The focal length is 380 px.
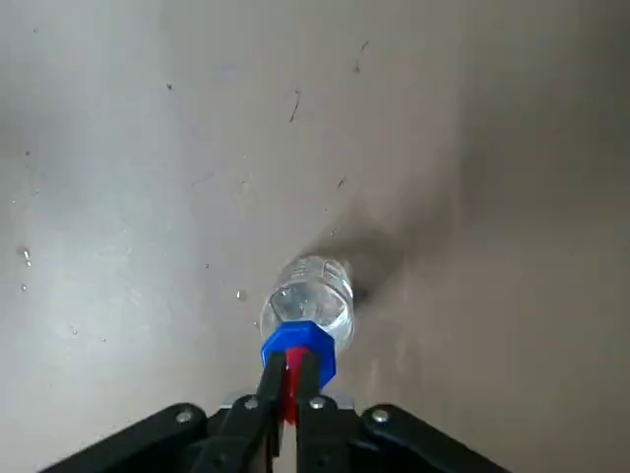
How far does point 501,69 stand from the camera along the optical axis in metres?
0.244

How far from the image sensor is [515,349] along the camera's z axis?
0.943 feet

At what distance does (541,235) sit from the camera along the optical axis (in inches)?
10.52

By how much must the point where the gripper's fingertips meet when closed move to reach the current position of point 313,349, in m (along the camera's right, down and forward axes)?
(0.007, -0.005, 0.014)

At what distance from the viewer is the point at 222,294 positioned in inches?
11.32

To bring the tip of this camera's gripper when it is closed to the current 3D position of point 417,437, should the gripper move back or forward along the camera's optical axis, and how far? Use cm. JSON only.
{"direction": "back", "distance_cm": 6.3}

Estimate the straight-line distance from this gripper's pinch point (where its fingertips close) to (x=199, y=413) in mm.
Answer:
56

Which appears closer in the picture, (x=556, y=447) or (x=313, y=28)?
(x=313, y=28)

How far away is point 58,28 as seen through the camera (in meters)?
0.251

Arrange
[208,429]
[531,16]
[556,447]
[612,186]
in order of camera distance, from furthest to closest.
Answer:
[556,447], [612,186], [531,16], [208,429]

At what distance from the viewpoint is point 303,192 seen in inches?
10.54

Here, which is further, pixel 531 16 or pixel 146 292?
pixel 146 292

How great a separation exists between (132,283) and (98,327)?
0.161ft

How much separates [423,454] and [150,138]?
255 mm

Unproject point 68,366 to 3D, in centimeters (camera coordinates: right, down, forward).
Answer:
(-20.2, 10.4, 30.8)

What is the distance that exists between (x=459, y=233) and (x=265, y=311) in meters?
0.147

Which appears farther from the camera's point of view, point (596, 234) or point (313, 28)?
point (596, 234)

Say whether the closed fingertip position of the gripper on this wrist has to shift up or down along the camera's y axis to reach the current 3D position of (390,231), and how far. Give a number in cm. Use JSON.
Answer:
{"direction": "up", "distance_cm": 6.0}

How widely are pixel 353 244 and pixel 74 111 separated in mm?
216

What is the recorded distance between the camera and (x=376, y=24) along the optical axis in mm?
242

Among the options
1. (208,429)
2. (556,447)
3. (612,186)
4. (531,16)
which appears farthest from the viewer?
(556,447)

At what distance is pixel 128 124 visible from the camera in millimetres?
263

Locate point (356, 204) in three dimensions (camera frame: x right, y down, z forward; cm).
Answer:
(2.8, -2.4, 26.8)

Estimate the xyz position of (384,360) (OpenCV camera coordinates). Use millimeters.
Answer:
(53, 94, 294)

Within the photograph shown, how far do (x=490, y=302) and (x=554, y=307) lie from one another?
47 millimetres

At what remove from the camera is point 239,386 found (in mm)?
305

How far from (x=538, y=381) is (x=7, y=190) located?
1.394ft
